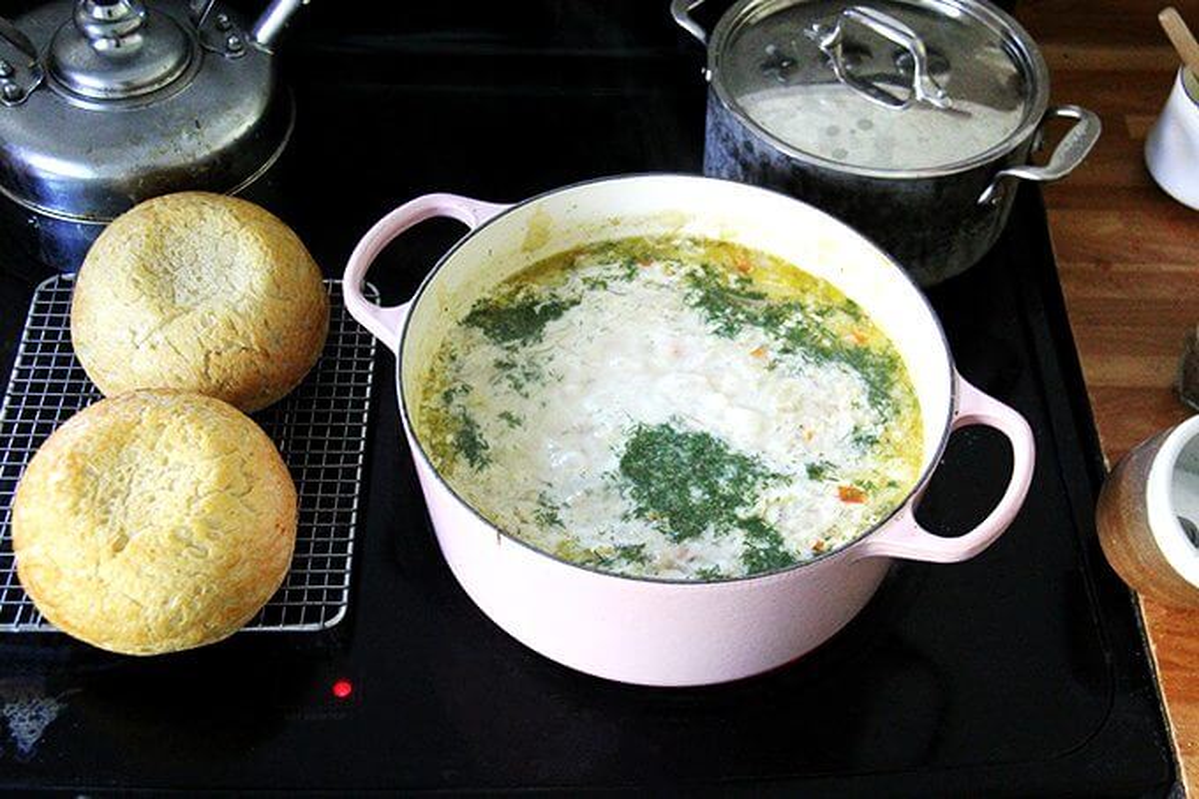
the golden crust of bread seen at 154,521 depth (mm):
1066
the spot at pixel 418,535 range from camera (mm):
1187
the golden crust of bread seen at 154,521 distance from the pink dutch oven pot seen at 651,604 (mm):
259
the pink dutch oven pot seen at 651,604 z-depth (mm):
1016
